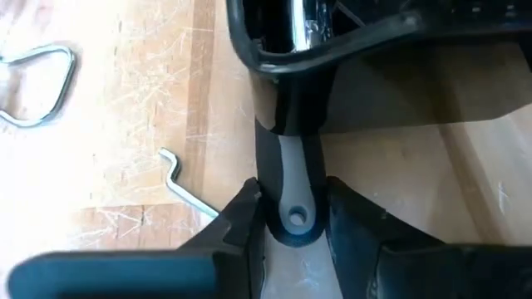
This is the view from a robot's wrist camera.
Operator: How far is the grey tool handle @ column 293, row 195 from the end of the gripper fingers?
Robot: Approx. 2.0 cm
